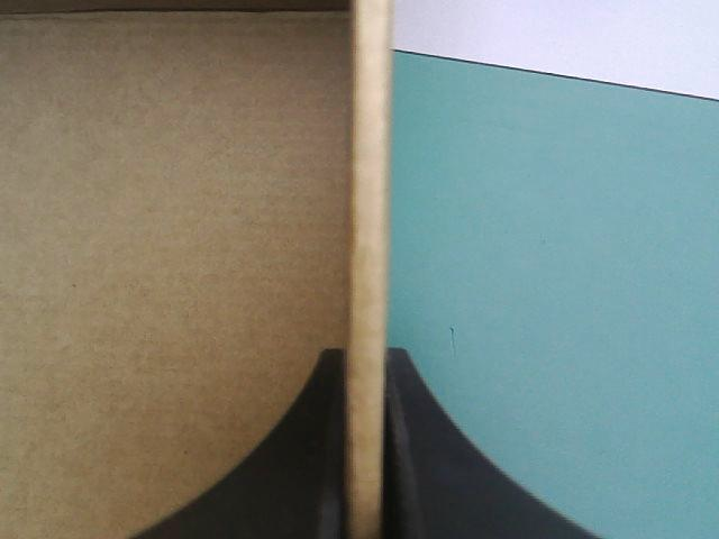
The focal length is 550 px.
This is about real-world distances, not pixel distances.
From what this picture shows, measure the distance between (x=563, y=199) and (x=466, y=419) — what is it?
166 mm

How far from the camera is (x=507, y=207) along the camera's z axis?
39.1cm

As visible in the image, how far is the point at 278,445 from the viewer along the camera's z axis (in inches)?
3.19

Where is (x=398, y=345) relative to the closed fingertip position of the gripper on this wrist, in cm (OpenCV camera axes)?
(2.5, 3.4, 23.8)

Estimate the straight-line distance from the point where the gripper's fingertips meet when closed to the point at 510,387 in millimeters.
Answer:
245

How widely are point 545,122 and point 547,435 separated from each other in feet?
0.724

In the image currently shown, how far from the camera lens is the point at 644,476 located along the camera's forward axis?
0.318 m

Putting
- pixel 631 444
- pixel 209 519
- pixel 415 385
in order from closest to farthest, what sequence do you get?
pixel 209 519
pixel 415 385
pixel 631 444

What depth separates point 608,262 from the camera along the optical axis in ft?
1.203

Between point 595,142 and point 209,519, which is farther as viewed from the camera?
point 595,142

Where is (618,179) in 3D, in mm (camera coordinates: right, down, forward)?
(181, -45, 389)

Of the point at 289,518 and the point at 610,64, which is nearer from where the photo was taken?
the point at 289,518

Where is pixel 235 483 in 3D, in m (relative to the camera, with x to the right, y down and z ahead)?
(-0.016, 0.030, 0.071)

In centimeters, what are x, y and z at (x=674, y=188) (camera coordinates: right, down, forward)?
(21.5, -3.8, 38.2)

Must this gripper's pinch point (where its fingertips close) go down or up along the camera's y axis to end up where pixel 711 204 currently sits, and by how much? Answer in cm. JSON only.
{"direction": "up", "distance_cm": 5.8}

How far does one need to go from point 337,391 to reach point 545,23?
1.453 feet

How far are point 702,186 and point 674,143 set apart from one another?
0.037 metres

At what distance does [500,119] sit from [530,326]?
0.160 meters

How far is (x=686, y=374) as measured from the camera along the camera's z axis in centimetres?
33.6

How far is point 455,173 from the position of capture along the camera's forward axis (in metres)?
0.406

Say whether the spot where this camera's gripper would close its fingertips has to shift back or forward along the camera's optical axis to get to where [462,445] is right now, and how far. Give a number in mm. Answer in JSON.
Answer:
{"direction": "back", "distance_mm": 40}

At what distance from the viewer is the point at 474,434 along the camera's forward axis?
33.4cm

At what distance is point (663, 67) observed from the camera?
0.428 m

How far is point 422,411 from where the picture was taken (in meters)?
0.092

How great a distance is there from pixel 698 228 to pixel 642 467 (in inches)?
6.26

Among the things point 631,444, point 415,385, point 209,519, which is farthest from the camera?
point 631,444

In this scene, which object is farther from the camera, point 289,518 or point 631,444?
point 631,444
